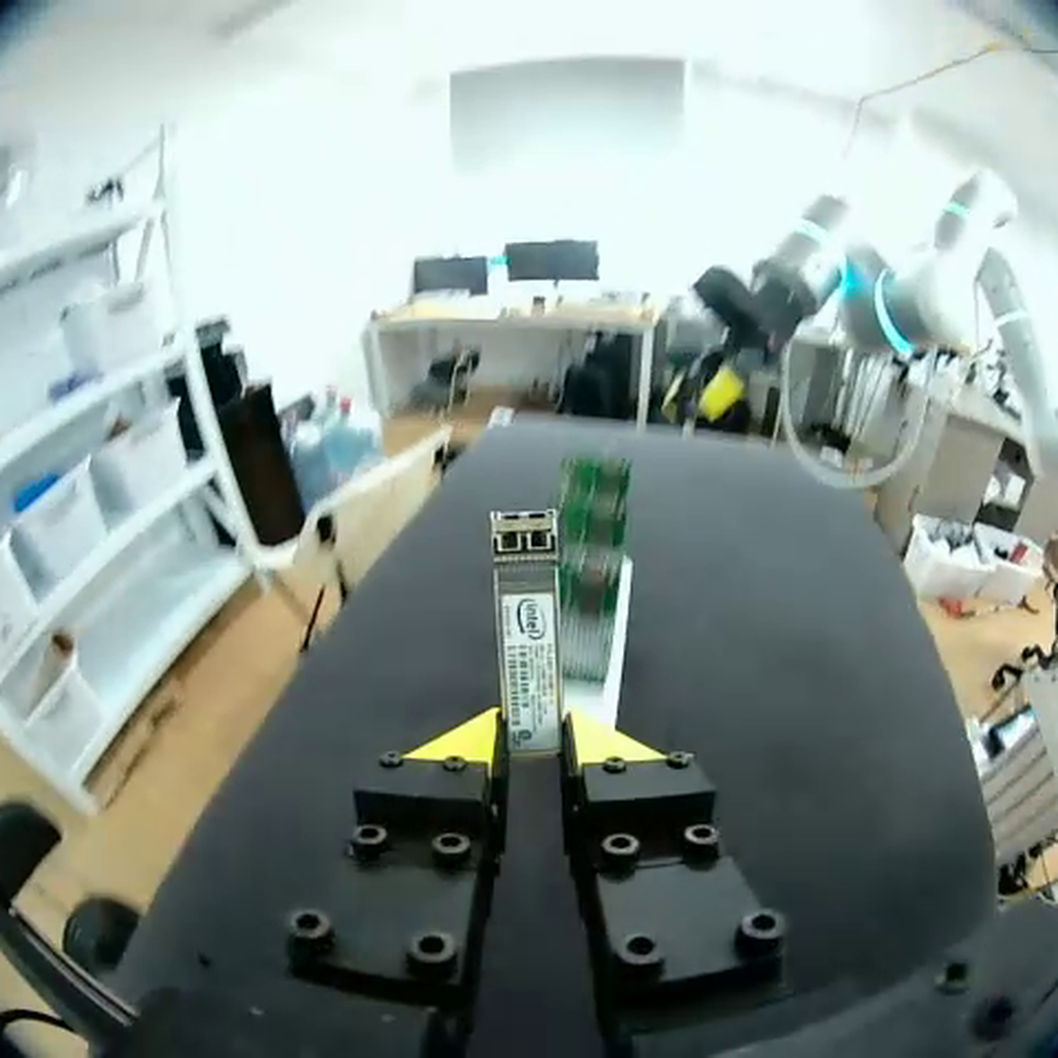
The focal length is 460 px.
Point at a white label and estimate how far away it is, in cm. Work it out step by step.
Position in the image: (527, 616)
Endpoints: (503, 673), (558, 671)
Apparent size = √((558 - 503)² + (673 - 671)²) = 55 px
Real size ≈ 1.3 cm
Distance from the camera = focal length · real size / apparent size = 460 · 1.3 / 55 = 10.9 cm
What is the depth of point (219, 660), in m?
1.30
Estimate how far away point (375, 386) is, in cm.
285.8
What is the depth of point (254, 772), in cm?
30.6
